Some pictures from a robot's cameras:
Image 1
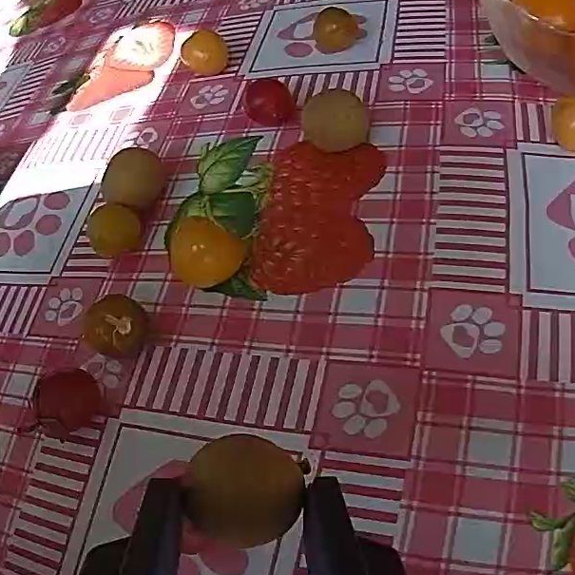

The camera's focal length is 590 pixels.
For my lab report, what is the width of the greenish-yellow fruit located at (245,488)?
2.5 centimeters
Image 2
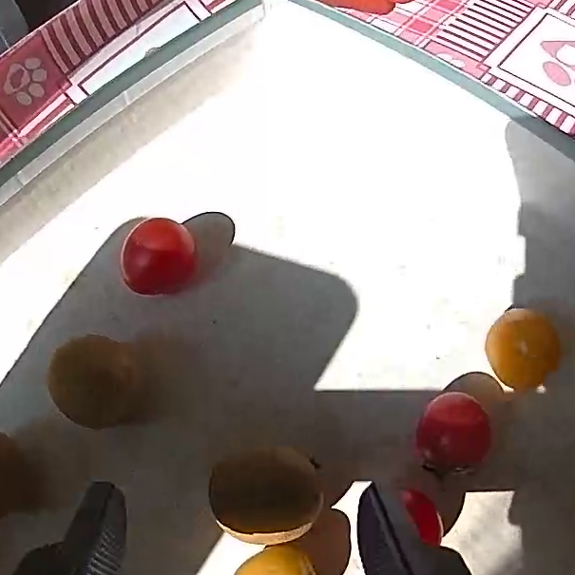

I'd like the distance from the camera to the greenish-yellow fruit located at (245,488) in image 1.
11.5 centimeters
